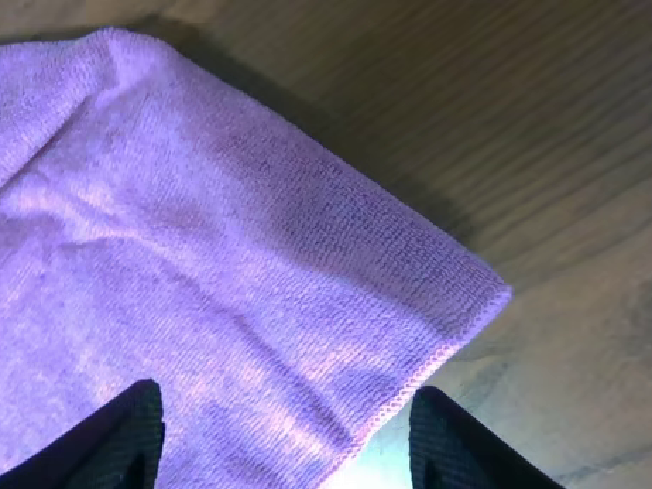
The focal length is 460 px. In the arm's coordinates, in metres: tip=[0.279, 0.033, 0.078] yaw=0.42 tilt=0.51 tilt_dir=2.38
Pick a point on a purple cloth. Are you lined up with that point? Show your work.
Purple cloth: pixel (109, 233)
Going straight down, the gripper lands at: (329, 354)
Offset right in the picture ~ -0.100 m
Offset up in the picture ~ 0.047 m
Picture right, in the arm's axes = (cos(yaw), sin(yaw)) = (cos(0.42), sin(0.42)) = (0.913, 0.408)
Picture up, in the arm's axes = (-sin(yaw), cos(yaw)) = (-0.408, 0.913)
Move = offset right * picture right + offset up * picture up = -0.100 * (0.913, 0.408) + 0.047 * (-0.408, 0.913) = (-0.110, 0.002) m
Target = tip + move = (0.279, 0.033) + (-0.110, 0.002) = (0.169, 0.035) m
Distance to move = sqrt((-0.110)**2 + 0.002**2) = 0.110 m
Lined up (within 0.02 m)? 0.110 >= 0.02, so no
